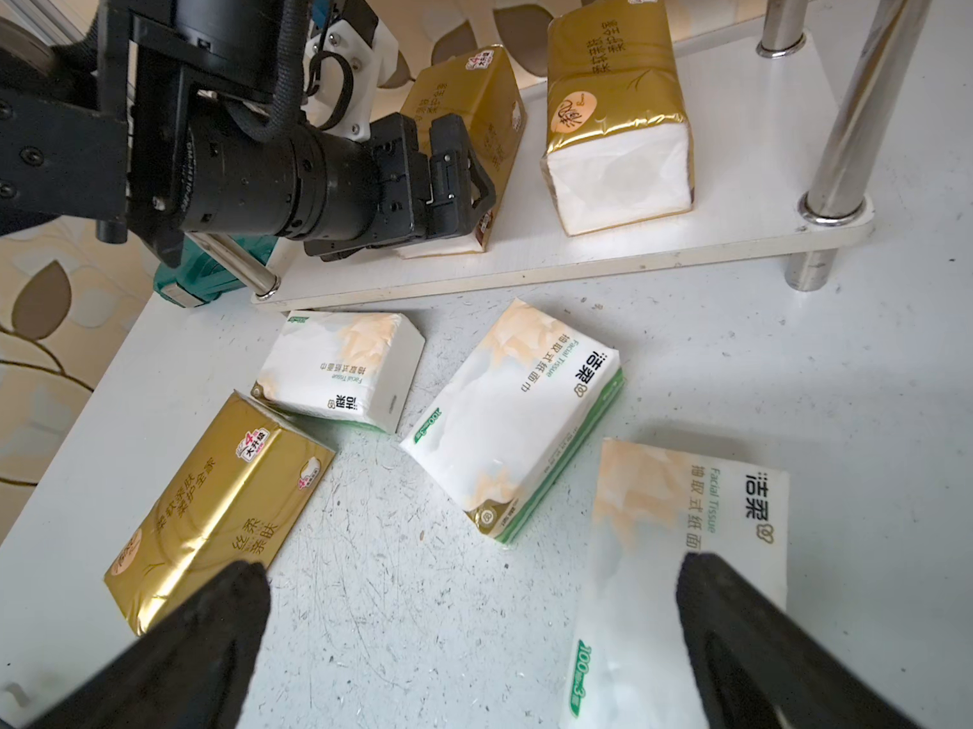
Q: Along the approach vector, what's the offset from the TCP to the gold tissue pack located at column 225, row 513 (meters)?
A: About 0.166 m.
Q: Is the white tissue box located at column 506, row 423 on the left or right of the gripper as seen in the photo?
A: Right.
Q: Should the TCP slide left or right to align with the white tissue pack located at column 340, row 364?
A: Left.
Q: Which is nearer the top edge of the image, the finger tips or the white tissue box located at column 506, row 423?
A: The white tissue box located at column 506, row 423.
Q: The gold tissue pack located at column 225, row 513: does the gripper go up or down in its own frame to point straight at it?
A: Down.
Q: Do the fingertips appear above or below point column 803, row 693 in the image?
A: Above.
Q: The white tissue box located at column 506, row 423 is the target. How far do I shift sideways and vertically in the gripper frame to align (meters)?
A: 0.027 m to the right, then 0.081 m down.
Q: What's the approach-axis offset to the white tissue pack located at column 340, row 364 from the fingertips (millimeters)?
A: About 255 mm.
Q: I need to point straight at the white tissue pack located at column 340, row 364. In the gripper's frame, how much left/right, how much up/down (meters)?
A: 0.106 m to the left, then 0.091 m down.
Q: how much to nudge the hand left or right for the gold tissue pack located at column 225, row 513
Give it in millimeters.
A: 177 mm to the left.
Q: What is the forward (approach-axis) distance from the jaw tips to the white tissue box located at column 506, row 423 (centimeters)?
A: About 16.6 cm.
